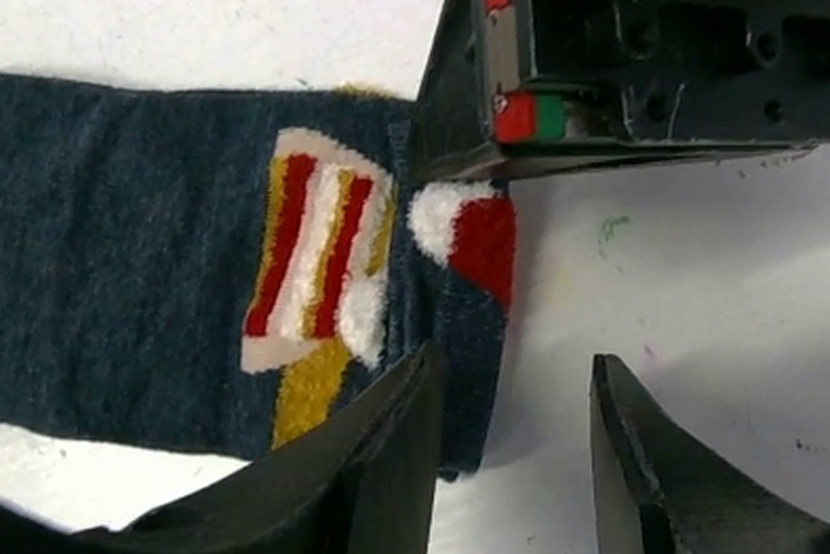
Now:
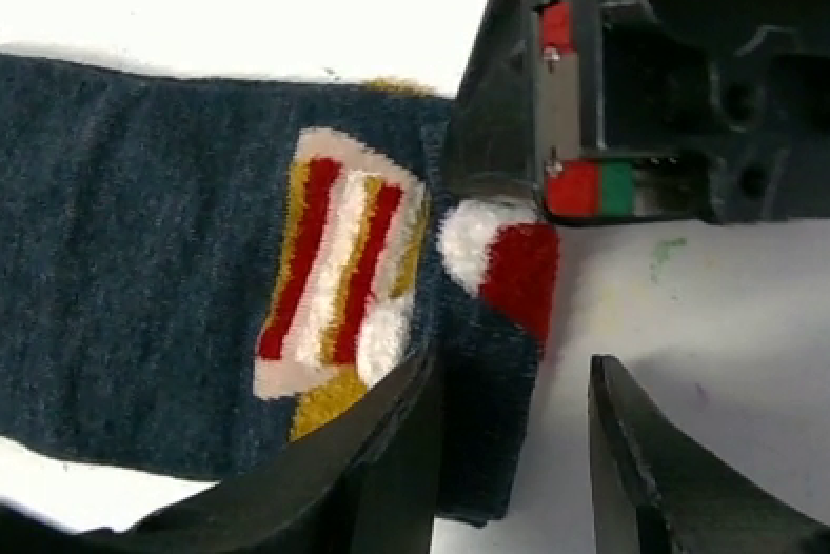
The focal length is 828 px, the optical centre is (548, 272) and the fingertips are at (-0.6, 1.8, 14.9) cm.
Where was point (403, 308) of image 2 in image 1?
[378, 284]
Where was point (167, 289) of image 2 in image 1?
[159, 278]
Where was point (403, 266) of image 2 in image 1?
[376, 247]
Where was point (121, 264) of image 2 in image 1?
[115, 257]
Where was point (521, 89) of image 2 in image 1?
[474, 75]
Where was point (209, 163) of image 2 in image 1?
[195, 163]
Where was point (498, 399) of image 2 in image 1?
[476, 360]
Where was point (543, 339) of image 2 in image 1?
[508, 305]
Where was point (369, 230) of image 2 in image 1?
[344, 217]
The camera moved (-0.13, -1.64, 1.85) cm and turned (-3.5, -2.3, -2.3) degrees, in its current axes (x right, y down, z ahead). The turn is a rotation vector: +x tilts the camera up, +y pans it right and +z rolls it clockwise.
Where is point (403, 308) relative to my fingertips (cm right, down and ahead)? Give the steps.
Same point in image 1: (378, 284)
Lens distortion: small
With the camera's turn undone = (378, 284) rotated by (3.5, 2.3, 2.3) degrees = (413, 227)
Shift in y = 227 − 308 = -81 px
Pixels from centre = 227 − 272 = -45 px
Depth = (focal length × move down − pixels from centre × move ahead) ÷ shift = (828 × (-1.64) − (-45) × 1.85) ÷ (-81) = (-1357.92 − (-83.25)) ÷ (-81) = -1274.67 ÷ (-81) = 15.7 cm
Right of the camera = (x − centre x) × depth ÷ focal length = (403 − 548) × 15.7 ÷ 828 = -2.7 cm
Down from the camera = (y − centre y) × depth ÷ focal length = (308 − 272) × 15.7 ÷ 828 = 0.7 cm
From the fingertips = (right, down, depth) − fingertips = (-2.7, 0.7, 15.7) − (-0.6, 1.8, 14.9) = (-2.1, -1.1, 0.8) cm
Between the fingers? maybe
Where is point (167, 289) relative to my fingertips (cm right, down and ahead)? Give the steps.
Same point in image 1: (159, 278)
Lens distortion: small
With the camera's turn undone = (159, 278) rotated by (3.5, 2.3, 2.3) degrees = (199, 213)
Shift in y = 213 − 289 = -76 px
Pixels from centre = 213 − 272 = -59 px
Depth = (focal length × move down − pixels from centre × move ahead) ÷ shift = (828 × (-1.64) − (-59) × 1.85) ÷ (-76) = (-1357.92 − (-109.15)) ÷ (-76) = -1248.77 ÷ (-76) = 16.4 cm
Right of the camera = (x − centre x) × depth ÷ focal length = (167 − 548) × 16.4 ÷ 828 = -7.5 cm
Down from the camera = (y − centre y) × depth ÷ focal length = (289 − 272) × 16.4 ÷ 828 = 0.3 cm
From the fingertips = (right, down, depth) − fingertips = (-7.5, 0.3, 16.4) − (-0.6, 1.8, 14.9) = (-6.9, -1.5, 1.5) cm
Between the fingers? no
